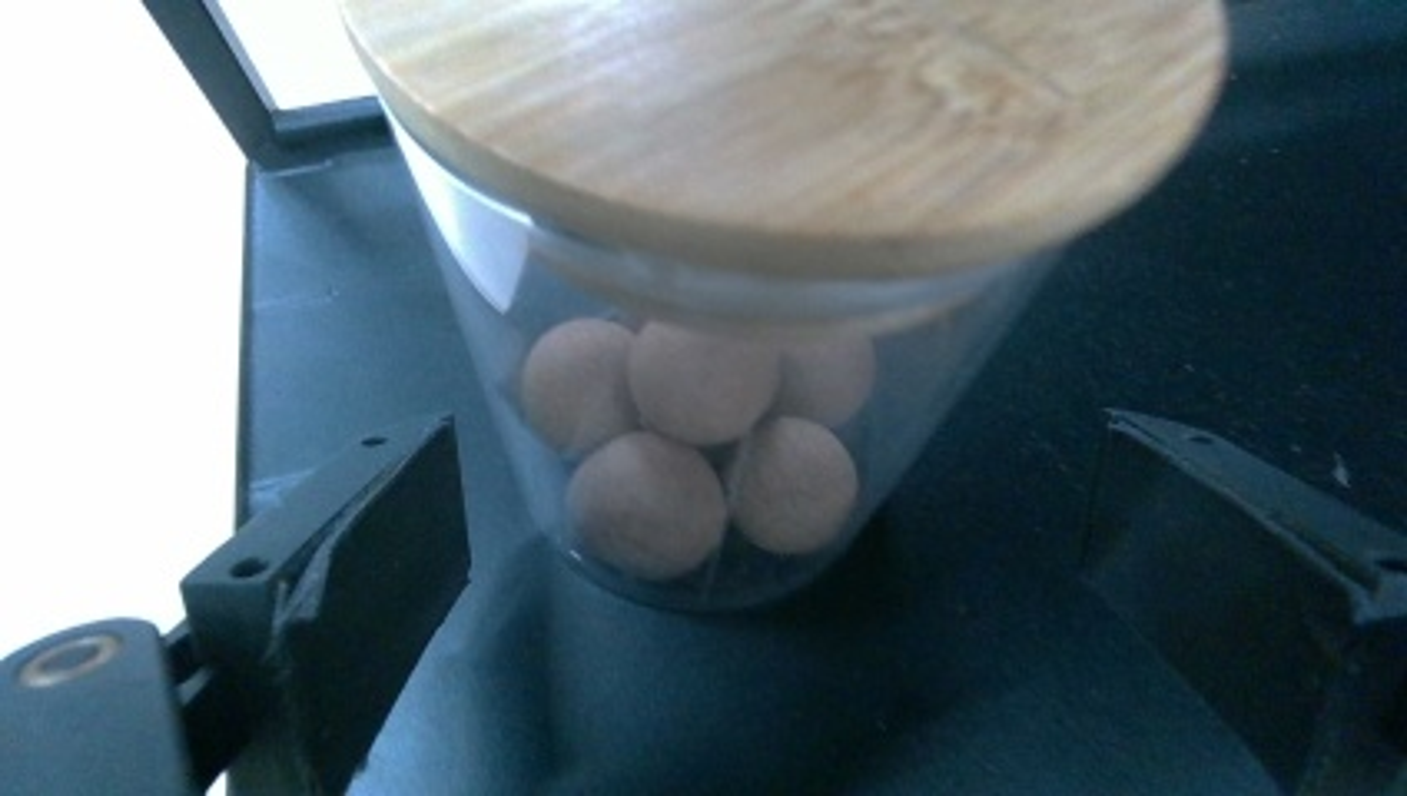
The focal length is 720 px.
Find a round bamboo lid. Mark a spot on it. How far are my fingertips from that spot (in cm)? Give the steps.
Where the fingertips would meet: at (765, 446), depth: about 11.4 cm
Round bamboo lid: at (841, 140), depth: about 4.5 cm
Ahead = object depth - fingertip depth = 4.5 - 11.4 = -6.9 cm
Right of the fingertips: about -0.1 cm
Down from the fingertips: about -2.4 cm
Straight-line distance = sqrt(ahead^2 + right^2 + down^2) = sqrt((-6.9)^2 + (-0.1)^2 + (-2.4)^2) = 7.3 cm
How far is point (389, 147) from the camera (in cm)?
16.4
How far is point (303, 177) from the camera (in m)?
0.158
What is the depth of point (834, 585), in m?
0.119
